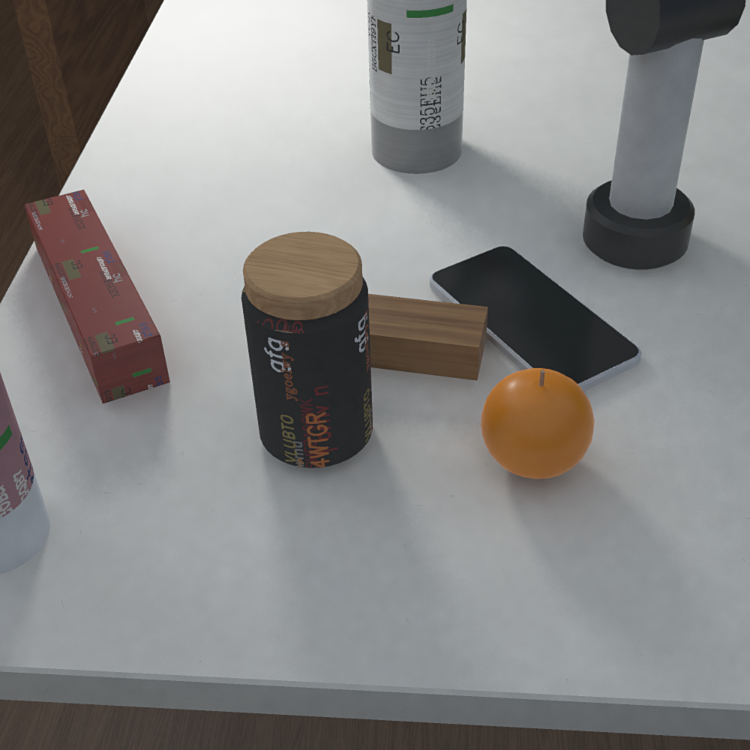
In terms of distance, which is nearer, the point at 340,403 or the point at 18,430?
the point at 18,430

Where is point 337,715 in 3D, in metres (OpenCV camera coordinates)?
(-0.019, 0.171, 0.543)

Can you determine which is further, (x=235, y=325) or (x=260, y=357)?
(x=235, y=325)

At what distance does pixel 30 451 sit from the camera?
2.137 ft

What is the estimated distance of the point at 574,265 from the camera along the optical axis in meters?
0.779

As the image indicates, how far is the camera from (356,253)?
57.8cm

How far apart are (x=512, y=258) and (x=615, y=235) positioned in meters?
0.073

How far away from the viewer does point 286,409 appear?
23.60 inches

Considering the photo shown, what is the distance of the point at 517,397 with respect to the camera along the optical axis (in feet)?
1.949

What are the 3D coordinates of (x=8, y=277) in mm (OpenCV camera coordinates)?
(-699, -185, 2057)

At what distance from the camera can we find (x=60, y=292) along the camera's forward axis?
2.364 ft

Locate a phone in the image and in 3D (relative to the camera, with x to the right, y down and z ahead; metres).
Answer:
(536, 318), at (0.108, -0.038, 0.722)

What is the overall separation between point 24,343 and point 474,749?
831 millimetres

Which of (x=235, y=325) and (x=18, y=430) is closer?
(x=18, y=430)

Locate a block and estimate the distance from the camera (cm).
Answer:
[427, 336], 68.0 cm

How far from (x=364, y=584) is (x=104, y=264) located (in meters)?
0.298

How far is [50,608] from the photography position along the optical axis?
564mm

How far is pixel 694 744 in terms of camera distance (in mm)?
1306

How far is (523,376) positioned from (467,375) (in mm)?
86
